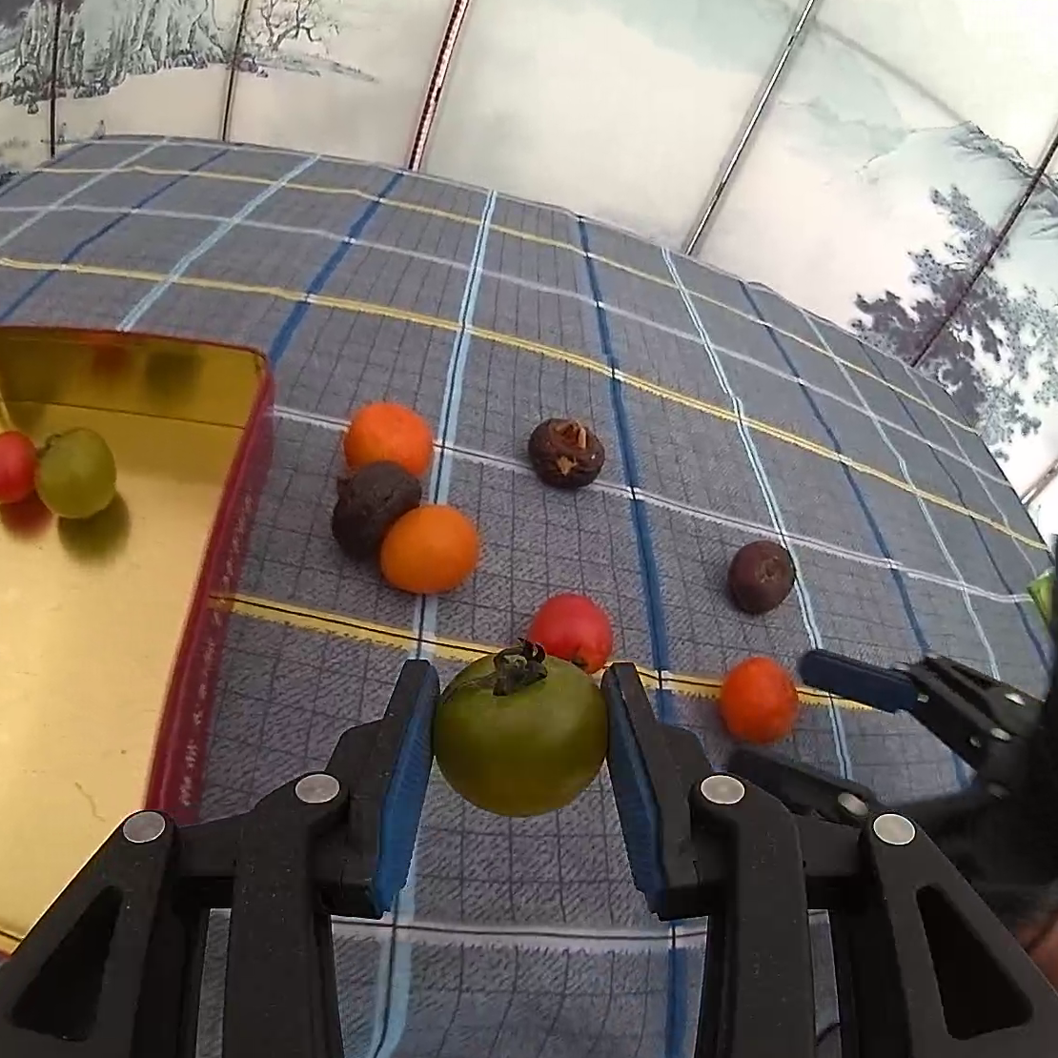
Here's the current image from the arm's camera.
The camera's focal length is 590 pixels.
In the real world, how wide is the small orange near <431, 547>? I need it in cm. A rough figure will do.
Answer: Approximately 4 centimeters.
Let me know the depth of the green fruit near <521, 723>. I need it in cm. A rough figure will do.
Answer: Approximately 10 centimeters.
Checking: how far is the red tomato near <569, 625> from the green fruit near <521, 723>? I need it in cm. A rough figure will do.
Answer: Approximately 11 centimeters.
